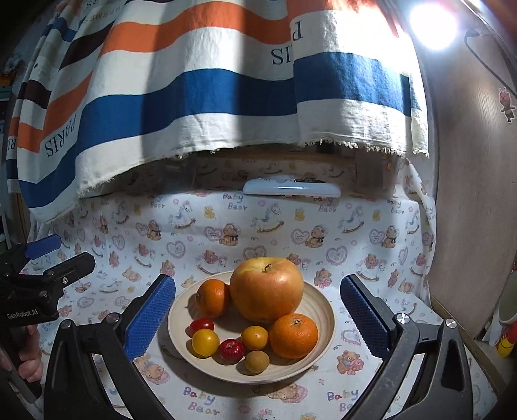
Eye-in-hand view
how wide is the large apple located at x=266, y=288, more than 4.3 cm? (yes/no)
yes
